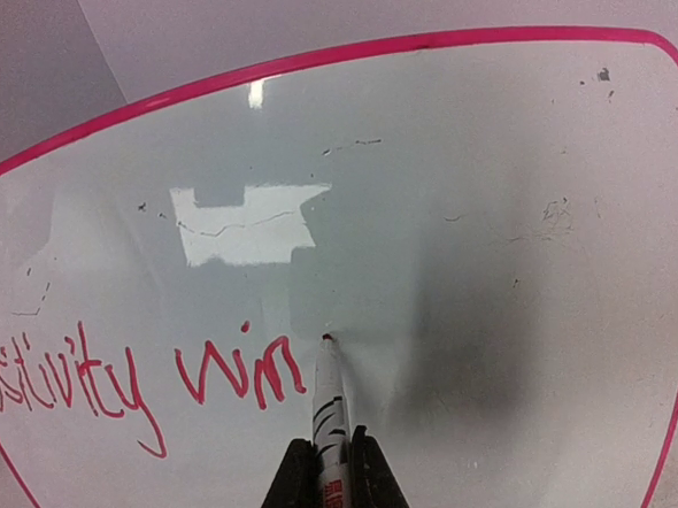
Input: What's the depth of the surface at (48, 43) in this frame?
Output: Roughly 49.9 centimeters.
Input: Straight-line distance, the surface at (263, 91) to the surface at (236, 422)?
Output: Roughly 13.3 centimeters.
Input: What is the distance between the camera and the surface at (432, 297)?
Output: Roughly 13.9 centimeters.
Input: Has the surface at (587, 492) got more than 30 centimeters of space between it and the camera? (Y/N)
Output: N.
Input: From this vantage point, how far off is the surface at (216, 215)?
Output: Roughly 13.7 centimeters.
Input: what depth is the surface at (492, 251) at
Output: Roughly 13.4 centimeters.
